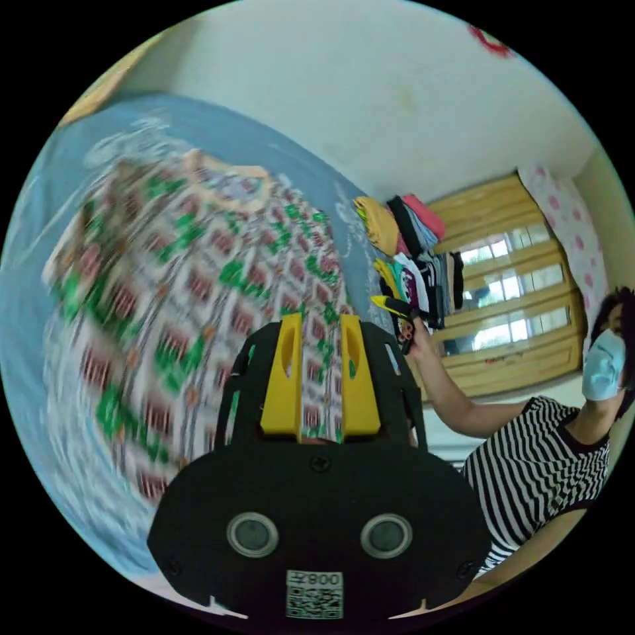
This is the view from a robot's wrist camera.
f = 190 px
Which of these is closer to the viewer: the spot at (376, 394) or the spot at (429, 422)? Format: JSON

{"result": "spot at (376, 394)"}

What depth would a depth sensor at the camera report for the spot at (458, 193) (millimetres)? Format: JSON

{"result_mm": 962}

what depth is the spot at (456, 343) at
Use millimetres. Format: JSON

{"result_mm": 1244}

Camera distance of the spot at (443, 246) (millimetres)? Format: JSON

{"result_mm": 1162}

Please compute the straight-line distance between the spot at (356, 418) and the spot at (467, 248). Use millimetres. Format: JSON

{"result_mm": 1572}

